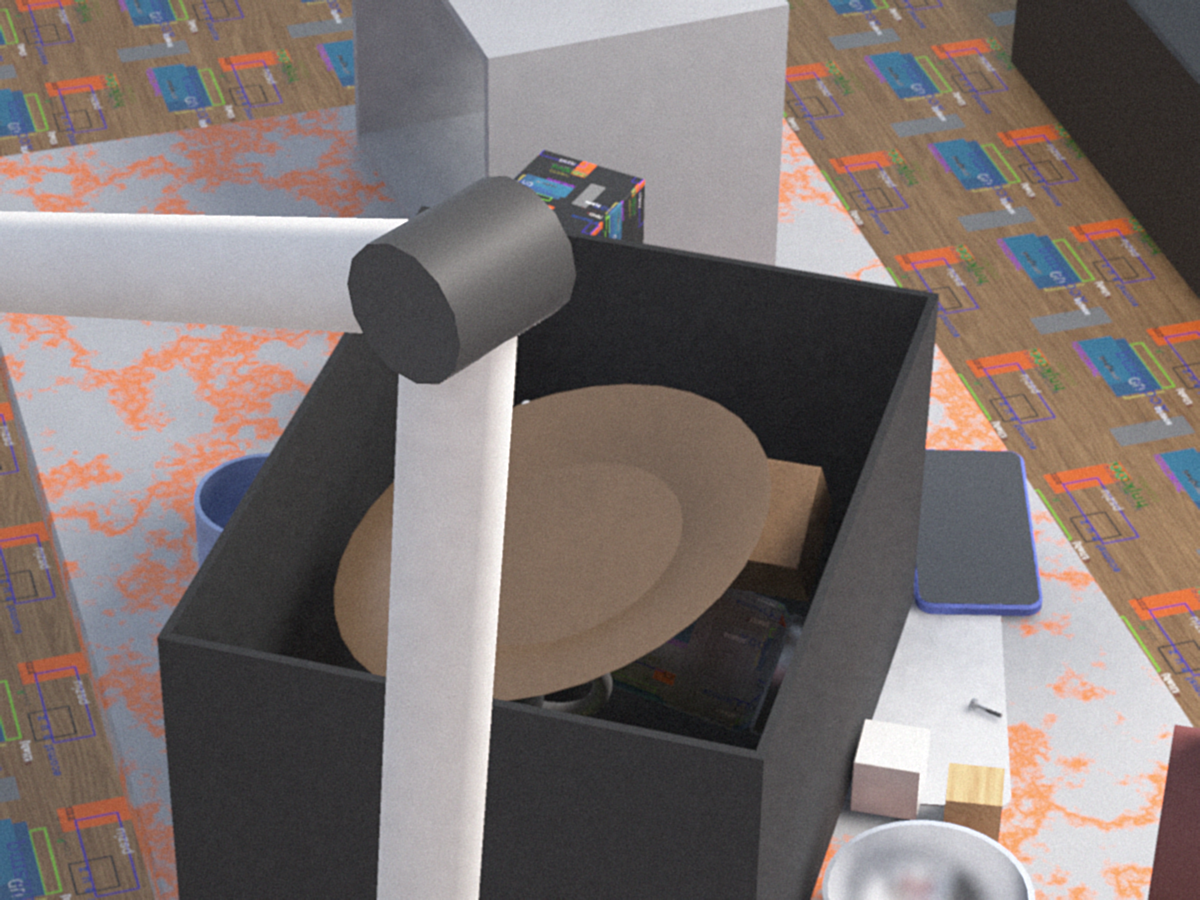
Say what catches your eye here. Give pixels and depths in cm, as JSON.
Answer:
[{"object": "phone", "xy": [976, 536], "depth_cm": 207.0}]

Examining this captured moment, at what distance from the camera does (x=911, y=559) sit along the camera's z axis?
78.36 inches

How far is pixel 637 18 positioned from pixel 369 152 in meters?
0.34

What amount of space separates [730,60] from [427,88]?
33.7cm

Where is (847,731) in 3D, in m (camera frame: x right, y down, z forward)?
(0.133, 0.151, 1.854)

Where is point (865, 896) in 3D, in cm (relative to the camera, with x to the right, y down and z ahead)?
(14.0, 23.5, 181.6)

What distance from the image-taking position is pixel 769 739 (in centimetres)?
160.3

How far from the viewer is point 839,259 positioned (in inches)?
91.56

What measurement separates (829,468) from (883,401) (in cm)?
6.1

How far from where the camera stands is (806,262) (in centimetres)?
232.2

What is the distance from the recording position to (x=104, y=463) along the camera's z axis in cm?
213.3

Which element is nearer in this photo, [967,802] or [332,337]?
[967,802]

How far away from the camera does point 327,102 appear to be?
375.3 cm

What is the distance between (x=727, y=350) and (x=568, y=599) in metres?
0.25

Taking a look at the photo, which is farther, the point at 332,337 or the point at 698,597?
the point at 332,337

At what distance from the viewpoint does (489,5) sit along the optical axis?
214.6cm

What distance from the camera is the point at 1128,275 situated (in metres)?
3.50
